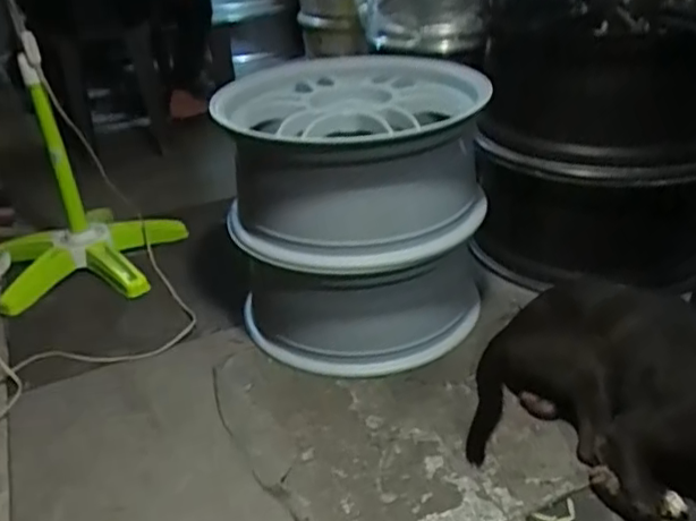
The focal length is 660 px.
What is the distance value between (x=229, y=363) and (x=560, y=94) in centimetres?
75.3

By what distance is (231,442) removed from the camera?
3.303 ft

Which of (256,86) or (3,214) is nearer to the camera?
(256,86)

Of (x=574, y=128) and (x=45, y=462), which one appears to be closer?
(x=45, y=462)

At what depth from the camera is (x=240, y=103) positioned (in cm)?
113.8

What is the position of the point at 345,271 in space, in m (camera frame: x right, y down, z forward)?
(-0.005, 0.018, 1.084)

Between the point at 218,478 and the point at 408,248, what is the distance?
0.450 metres

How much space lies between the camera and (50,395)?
1180mm

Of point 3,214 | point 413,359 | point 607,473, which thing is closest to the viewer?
point 607,473

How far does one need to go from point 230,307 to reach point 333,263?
32.3cm

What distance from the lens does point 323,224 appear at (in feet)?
3.376

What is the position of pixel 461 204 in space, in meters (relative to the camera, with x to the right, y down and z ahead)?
(0.184, -0.091, 1.069)

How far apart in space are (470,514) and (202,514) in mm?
366

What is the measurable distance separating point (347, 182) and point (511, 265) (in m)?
0.530

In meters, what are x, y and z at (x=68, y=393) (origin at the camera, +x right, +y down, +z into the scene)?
(-0.503, 0.240, 1.190)

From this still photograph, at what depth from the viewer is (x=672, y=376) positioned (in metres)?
0.891

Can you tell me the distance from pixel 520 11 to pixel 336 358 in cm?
67.0

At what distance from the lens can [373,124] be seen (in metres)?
0.993

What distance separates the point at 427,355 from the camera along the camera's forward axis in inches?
46.05

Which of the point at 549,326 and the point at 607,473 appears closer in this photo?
the point at 607,473

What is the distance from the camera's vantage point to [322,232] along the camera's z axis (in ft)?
3.412

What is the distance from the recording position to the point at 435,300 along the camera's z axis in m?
1.125

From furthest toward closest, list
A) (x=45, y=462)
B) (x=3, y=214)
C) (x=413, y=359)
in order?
1. (x=3, y=214)
2. (x=413, y=359)
3. (x=45, y=462)
